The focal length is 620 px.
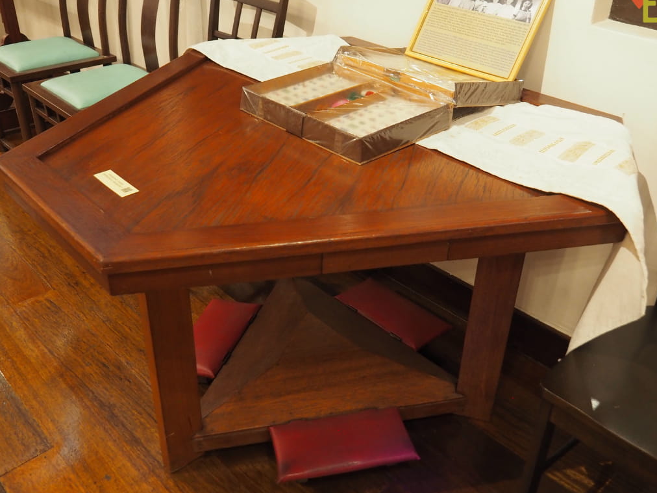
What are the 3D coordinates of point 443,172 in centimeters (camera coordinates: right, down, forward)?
(21, -13, 113)

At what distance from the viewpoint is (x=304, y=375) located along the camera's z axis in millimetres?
1536

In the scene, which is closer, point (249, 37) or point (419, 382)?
point (419, 382)

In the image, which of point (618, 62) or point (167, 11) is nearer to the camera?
point (618, 62)

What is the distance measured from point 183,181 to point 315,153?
0.85 feet

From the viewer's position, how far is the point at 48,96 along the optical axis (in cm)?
228

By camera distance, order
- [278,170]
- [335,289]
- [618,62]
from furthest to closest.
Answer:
[335,289]
[618,62]
[278,170]

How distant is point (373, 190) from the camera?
1069mm

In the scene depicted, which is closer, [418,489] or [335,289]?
[418,489]

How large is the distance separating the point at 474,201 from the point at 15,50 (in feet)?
7.49

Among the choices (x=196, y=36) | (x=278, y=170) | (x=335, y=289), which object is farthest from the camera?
(x=196, y=36)

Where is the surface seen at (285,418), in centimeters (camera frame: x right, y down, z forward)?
(-10, 40, 145)

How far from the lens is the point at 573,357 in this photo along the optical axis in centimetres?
111

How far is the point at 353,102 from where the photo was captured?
4.22 feet

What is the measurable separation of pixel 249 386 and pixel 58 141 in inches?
27.7

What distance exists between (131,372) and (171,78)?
0.80 metres

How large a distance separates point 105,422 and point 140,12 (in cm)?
196

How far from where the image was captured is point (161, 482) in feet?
4.66

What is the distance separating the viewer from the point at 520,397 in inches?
66.9

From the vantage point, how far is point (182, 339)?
49.1 inches

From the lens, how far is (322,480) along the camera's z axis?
144 cm

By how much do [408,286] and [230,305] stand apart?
2.02 ft

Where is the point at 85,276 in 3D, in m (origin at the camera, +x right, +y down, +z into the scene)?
(-0.82, 0.10, 2.07)
